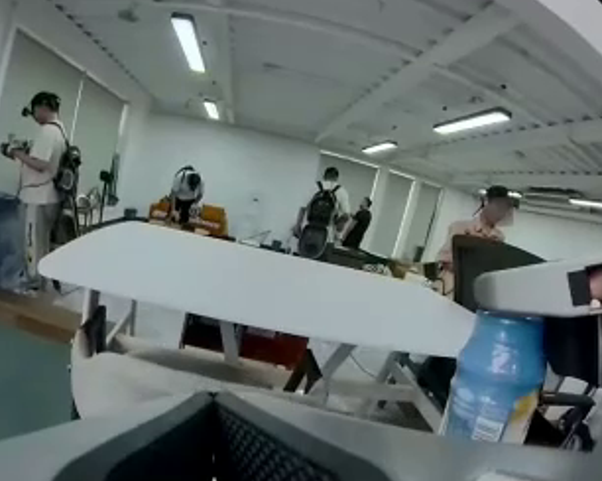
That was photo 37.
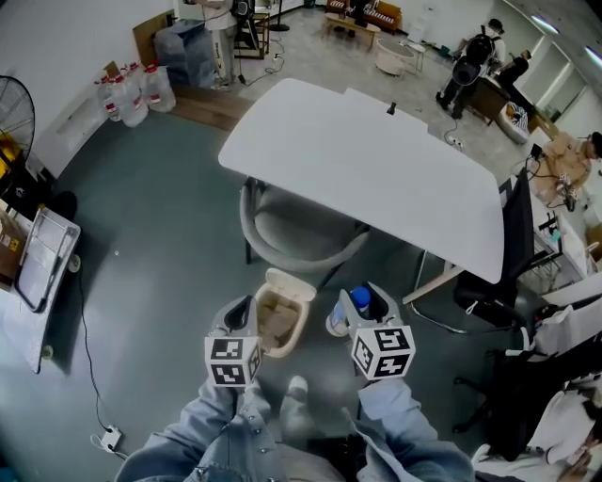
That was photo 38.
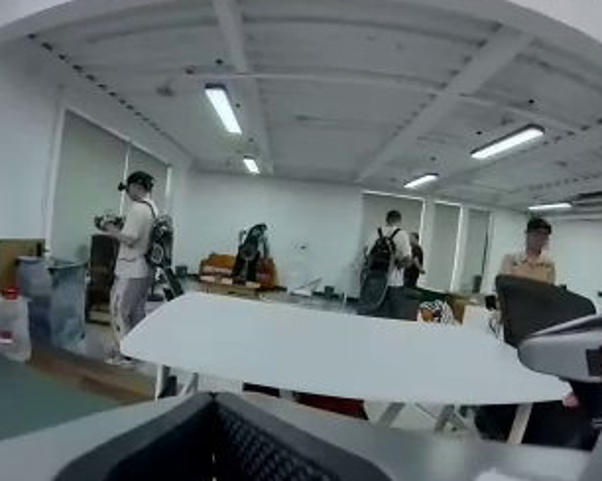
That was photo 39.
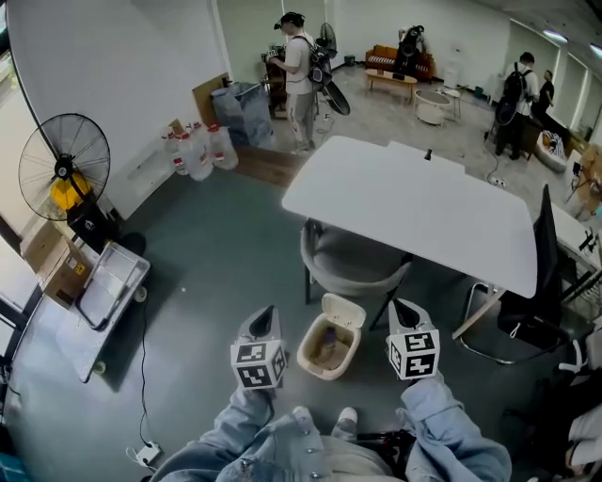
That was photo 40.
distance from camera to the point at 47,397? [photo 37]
0.84 m
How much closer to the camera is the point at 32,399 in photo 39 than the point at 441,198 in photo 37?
5.28 m
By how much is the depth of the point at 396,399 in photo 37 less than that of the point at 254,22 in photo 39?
1.08 m
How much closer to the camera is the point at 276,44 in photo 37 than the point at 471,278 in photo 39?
3.11 m
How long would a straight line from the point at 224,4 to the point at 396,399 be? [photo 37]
3.05 m
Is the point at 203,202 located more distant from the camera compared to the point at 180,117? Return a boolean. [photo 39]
true
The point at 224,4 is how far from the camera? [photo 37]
2.21 m
